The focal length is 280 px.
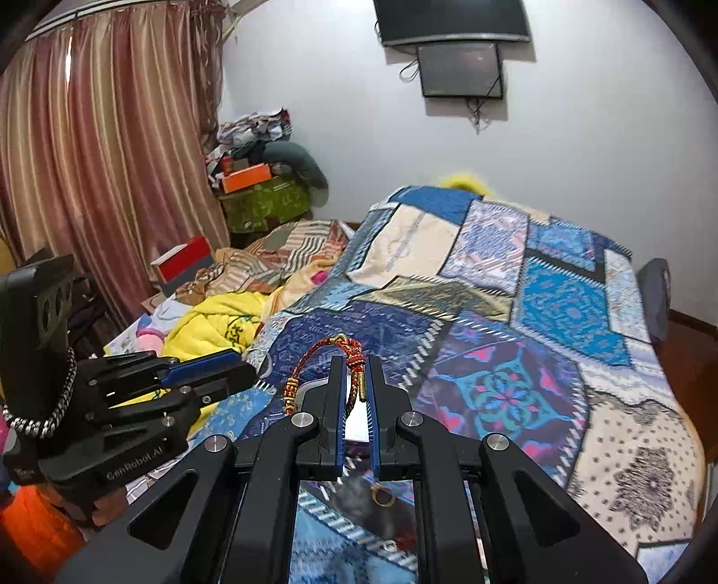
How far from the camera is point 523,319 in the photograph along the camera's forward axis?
0.385 metres

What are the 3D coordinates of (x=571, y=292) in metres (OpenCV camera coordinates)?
(0.467, -0.010, 0.449)

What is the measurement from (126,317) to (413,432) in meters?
1.930

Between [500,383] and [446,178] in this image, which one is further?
[446,178]

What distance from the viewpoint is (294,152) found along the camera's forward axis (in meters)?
1.452

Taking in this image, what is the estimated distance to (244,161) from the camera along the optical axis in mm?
1386

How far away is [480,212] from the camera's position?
0.655 metres

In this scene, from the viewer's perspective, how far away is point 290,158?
4.783 feet

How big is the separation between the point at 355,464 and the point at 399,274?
16.14 inches

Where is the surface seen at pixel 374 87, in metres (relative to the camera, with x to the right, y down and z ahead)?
(0.129, -1.123, 1.173)

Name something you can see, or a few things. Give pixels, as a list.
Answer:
- curtain [103,171]
- gold ring [383,497]

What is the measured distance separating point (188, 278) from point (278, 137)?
3.322 ft

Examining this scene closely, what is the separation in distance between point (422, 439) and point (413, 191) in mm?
768

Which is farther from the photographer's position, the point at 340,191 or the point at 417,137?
the point at 340,191

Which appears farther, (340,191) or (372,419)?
(340,191)

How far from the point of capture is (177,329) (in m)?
0.508

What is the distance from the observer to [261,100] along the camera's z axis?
60.59 inches

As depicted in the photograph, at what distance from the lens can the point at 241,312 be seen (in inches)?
21.30
